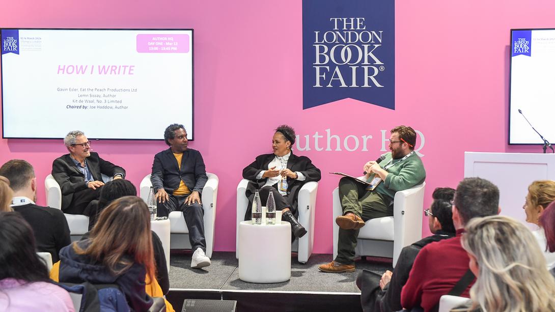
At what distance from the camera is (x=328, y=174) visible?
5.76 metres

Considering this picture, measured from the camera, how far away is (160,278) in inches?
106

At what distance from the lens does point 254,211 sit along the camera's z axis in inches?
177

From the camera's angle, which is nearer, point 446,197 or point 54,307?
point 54,307

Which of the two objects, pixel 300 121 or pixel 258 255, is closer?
pixel 258 255

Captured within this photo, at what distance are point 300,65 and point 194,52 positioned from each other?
3.61 ft

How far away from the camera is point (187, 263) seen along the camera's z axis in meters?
5.12

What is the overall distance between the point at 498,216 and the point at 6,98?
542cm

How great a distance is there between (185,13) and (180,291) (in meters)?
3.01

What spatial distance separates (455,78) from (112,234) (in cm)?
436

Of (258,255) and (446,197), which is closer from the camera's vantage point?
(446,197)

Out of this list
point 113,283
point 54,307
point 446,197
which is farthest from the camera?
point 446,197

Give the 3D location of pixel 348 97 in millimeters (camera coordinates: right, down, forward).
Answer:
(718, -587, 5695)

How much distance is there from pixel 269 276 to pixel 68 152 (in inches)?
111

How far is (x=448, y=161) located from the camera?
566 centimetres

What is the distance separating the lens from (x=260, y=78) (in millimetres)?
5773

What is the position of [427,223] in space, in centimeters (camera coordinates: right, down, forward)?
(153, 69, 575)

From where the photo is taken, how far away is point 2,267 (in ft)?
5.37

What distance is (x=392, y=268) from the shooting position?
495 centimetres

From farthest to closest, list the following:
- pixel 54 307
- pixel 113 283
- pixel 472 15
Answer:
pixel 472 15 → pixel 113 283 → pixel 54 307

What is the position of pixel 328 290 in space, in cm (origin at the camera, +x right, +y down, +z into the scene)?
(37, 99, 415)

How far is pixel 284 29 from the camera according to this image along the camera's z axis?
5.72 meters

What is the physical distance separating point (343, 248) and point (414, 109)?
1.72 m
